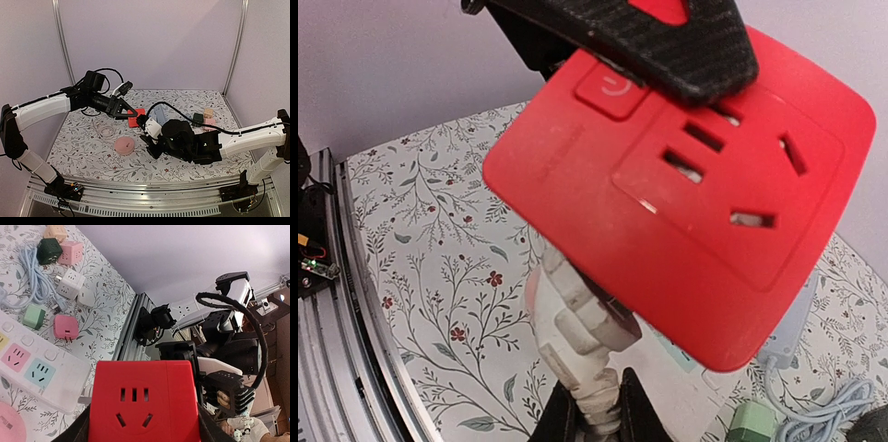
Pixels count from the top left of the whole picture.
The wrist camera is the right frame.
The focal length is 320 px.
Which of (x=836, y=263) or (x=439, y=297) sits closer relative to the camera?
(x=439, y=297)

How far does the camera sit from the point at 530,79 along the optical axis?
64.5cm

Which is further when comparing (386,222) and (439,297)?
(386,222)

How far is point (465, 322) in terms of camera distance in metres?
0.294

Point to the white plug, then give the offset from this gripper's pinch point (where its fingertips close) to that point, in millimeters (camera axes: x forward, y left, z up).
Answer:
(579, 317), offset (-26, 4, 31)

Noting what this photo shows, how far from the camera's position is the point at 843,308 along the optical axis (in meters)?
0.385

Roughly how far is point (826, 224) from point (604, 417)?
69 mm

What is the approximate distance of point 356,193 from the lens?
376mm

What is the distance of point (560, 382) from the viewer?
7.3 cm

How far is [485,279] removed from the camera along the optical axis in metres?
0.333

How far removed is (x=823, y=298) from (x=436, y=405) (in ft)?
1.743

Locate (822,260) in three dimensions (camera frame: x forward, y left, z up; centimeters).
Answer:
(45.1, -40.1, -7.2)

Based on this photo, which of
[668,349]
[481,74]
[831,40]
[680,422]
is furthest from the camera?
[481,74]

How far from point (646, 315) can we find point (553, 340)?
0.111ft

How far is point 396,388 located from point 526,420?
134 mm

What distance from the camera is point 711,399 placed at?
0.160 meters

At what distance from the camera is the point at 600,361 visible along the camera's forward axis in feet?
0.235

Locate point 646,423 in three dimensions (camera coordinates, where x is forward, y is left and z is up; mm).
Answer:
(61, -12, -47)
